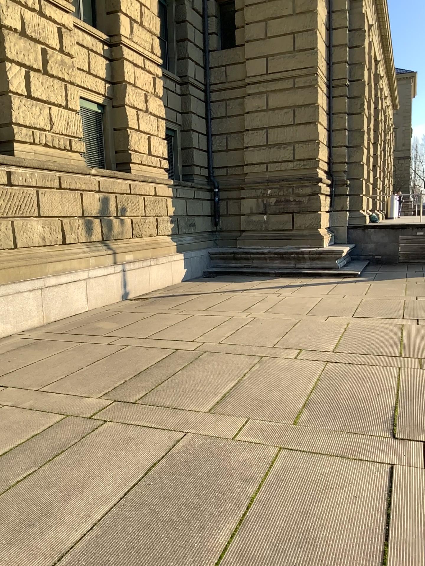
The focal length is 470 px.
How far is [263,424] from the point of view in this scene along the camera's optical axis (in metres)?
3.69

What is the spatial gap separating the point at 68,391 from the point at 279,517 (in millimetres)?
2576

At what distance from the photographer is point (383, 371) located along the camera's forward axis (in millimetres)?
4656

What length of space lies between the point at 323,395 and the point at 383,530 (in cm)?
181

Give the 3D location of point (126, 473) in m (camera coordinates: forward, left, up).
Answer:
(3.05, 0.56, -1.28)

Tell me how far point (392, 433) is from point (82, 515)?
7.22 feet

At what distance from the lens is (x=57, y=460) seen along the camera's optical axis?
325 centimetres

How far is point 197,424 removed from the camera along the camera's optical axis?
3.75 metres

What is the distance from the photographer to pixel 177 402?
4199mm

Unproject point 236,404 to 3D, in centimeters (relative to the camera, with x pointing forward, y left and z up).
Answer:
(411, -22, -112)

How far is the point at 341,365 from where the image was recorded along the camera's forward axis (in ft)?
16.2

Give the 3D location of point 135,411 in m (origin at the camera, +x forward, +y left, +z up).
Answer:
(4.03, 0.66, -1.16)

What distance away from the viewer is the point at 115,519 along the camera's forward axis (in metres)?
2.57

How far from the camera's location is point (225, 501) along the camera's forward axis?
2.69m

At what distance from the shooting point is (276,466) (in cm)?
306
